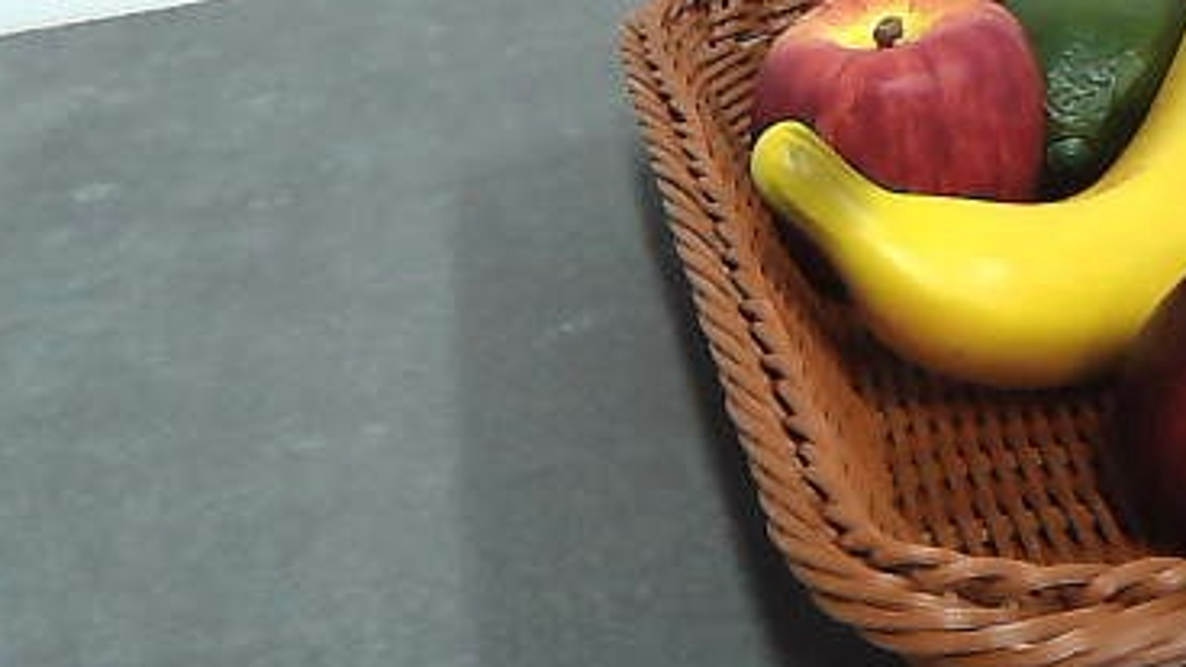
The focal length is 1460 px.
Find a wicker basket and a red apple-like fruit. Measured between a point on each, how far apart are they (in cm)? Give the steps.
Wicker basket: at (936, 507), depth ~ 30.2 cm
Red apple-like fruit: at (913, 72), depth ~ 33.2 cm
Offset across the image ~ 9.6 cm
Depth offset = 33.2 - 30.2 = 3.0 cm
Straight-line distance = sqrt(offset across the image**2 + depth offset**2) = sqrt(9.6**2 + 3.0**2) = 10.1 cm
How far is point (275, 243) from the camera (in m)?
0.473
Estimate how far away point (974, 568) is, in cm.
21.0
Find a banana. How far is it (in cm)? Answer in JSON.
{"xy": [984, 291], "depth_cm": 29.8}
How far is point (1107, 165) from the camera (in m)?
0.369
